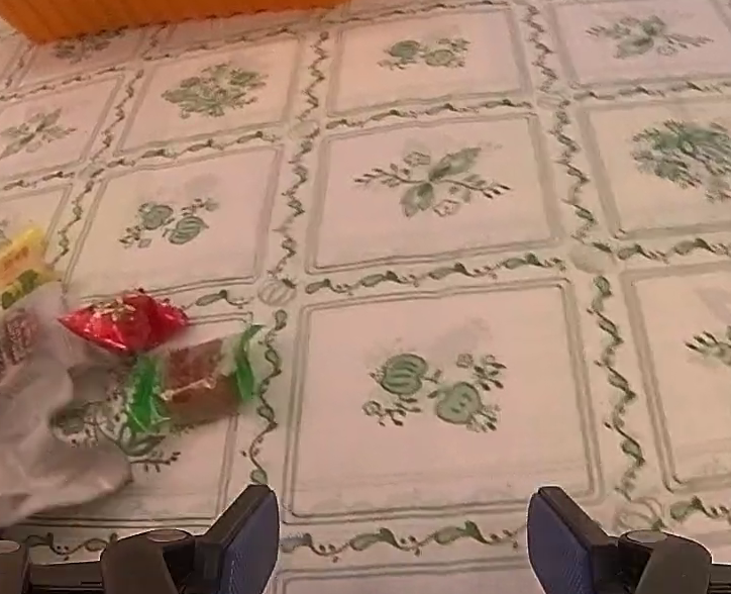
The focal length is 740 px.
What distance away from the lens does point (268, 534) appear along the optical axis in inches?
4.72

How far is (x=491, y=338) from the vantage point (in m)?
0.22

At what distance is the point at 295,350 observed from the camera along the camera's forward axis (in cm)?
23.4

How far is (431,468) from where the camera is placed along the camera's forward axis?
19.8cm

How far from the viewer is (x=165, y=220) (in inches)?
11.38

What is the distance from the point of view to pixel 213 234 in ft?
0.91

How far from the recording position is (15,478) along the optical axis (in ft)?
0.64

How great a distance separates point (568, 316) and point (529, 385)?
0.088 feet

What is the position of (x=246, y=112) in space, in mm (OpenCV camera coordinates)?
(-53, -81, 325)

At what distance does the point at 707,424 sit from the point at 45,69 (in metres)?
0.40

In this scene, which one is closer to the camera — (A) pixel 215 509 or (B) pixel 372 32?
(A) pixel 215 509

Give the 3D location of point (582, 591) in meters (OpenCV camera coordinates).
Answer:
(0.029, 0.039, 0.093)

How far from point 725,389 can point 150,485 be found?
168mm

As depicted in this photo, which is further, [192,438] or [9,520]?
[192,438]

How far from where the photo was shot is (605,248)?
234mm

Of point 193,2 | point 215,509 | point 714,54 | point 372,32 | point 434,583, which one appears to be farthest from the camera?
point 193,2

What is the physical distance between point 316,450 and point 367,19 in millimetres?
235

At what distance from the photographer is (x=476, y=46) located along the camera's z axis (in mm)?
324

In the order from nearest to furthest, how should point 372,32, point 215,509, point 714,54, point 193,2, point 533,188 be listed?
point 215,509
point 533,188
point 714,54
point 372,32
point 193,2

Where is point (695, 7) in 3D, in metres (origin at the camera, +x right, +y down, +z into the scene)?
(0.156, -0.140, 0.319)

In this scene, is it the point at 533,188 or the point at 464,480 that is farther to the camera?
the point at 533,188

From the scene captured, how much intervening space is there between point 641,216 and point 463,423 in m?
0.10

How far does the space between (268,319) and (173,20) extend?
0.24 m
